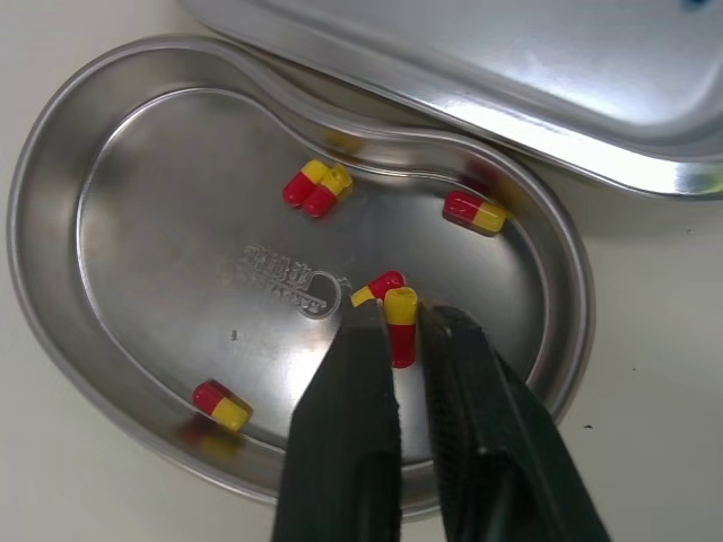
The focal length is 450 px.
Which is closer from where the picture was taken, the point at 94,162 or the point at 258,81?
the point at 258,81

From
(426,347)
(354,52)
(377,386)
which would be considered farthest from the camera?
(354,52)

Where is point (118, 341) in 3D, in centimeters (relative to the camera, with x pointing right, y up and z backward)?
(-9.2, -2.6, -16.2)

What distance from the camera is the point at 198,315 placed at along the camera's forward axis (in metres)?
0.162

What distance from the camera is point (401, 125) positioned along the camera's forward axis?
130mm

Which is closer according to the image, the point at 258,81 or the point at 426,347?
the point at 426,347

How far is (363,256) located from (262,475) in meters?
0.077

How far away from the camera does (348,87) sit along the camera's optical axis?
0.137 m

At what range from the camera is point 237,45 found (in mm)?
140

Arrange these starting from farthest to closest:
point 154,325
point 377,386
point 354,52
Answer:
point 154,325 → point 354,52 → point 377,386

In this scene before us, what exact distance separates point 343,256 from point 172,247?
0.218 feet

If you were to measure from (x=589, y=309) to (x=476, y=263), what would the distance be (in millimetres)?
37

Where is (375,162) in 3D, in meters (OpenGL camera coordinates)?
(0.002, 0.035, -0.143)

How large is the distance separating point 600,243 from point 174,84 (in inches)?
6.06

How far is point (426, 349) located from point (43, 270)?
0.486 ft

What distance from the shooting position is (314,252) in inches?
6.09

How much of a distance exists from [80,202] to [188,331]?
0.066 m

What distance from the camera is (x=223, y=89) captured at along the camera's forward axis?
0.152m

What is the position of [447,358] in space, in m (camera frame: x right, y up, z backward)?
(0.013, -0.014, -0.073)

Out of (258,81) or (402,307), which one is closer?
(402,307)

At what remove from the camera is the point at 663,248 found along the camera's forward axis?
0.135 metres

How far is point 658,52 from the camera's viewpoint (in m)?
0.138

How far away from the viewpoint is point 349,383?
0.067 m
